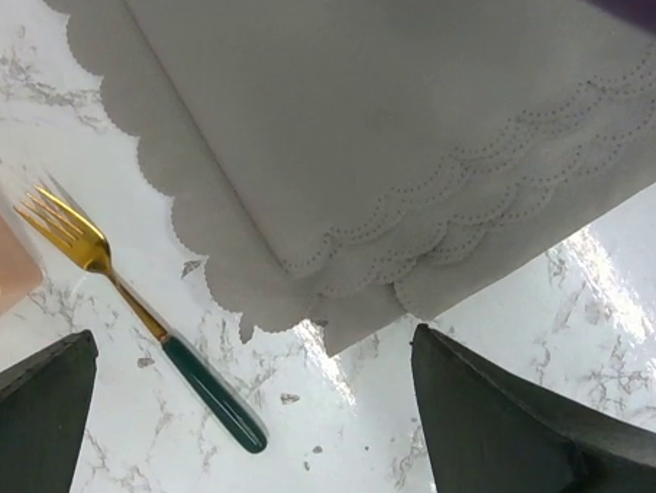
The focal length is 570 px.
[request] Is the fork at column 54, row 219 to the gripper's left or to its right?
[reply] I'm going with left.
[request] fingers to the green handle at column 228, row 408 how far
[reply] About 17.6 cm straight-line.
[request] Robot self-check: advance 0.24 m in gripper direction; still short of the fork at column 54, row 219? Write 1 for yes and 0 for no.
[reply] 0
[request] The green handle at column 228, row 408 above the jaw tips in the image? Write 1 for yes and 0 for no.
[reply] 0.
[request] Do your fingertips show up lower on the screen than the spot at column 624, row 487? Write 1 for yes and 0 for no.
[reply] 0.
